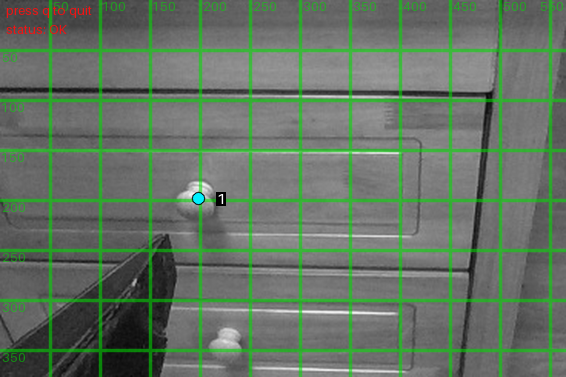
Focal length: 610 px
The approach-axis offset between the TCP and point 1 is 24.7 centimeters.
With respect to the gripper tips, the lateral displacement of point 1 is 12.0 centimeters to the left.
